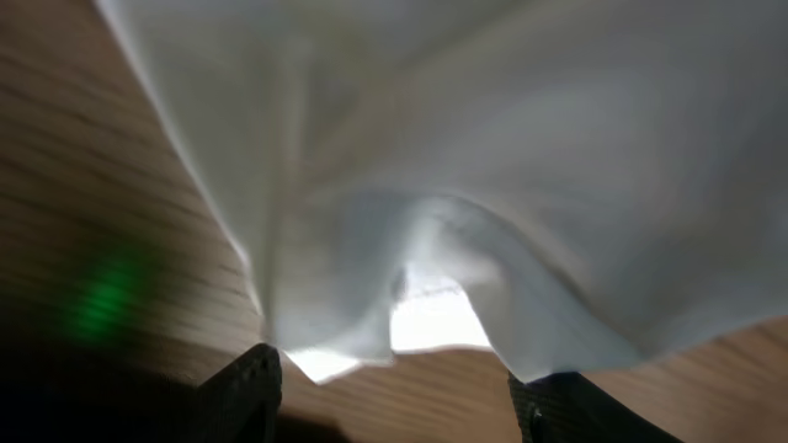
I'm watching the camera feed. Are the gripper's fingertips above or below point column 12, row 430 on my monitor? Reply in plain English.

In the image, the gripper's fingertips are above point column 12, row 430.

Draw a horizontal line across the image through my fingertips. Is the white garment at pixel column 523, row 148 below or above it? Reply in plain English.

In the image, the white garment at pixel column 523, row 148 is above the fingertips.

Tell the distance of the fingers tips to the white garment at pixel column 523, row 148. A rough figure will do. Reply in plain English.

Straight-line range from the fingertips to the white garment at pixel column 523, row 148: 0.06m.

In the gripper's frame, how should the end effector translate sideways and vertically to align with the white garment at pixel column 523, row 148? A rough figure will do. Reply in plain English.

To center the white garment at pixel column 523, row 148 on the tool axis, the gripper moves 0.03m right and 0.05m up.

